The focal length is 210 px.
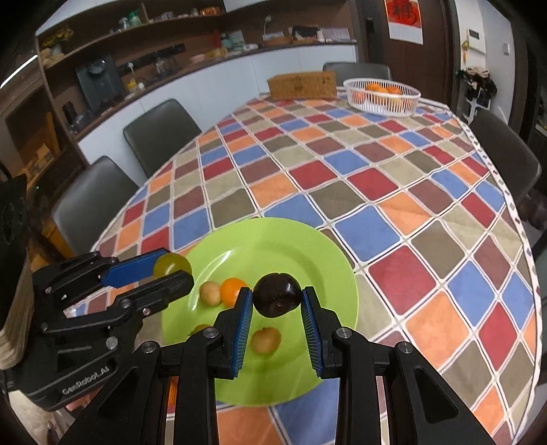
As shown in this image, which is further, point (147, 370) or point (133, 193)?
point (133, 193)

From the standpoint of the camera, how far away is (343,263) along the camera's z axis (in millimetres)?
216

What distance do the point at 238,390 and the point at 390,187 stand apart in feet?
1.130

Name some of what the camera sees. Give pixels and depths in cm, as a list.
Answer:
- tan fruit [209, 292]: 21.6 cm
- dark purple fruit [278, 300]: 11.1 cm
- wicker box [301, 85]: 63.0 cm

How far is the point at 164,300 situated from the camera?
0.364 feet

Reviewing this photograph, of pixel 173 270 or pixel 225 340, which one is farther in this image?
pixel 173 270

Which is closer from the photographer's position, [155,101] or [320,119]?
[320,119]

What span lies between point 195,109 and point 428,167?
1274 millimetres

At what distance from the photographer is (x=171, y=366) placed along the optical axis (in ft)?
0.189

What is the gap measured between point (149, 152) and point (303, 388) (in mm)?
1063

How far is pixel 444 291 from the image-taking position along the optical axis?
0.183 meters

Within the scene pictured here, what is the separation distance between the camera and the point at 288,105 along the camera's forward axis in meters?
0.650

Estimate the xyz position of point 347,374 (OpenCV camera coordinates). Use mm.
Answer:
(22, 43, 53)

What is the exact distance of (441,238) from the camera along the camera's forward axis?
0.225 metres

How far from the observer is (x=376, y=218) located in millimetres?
268

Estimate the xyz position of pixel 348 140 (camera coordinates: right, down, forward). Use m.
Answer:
(0.160, -0.213, 0.416)

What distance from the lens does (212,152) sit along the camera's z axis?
50.4cm

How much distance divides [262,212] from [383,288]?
20.2 cm
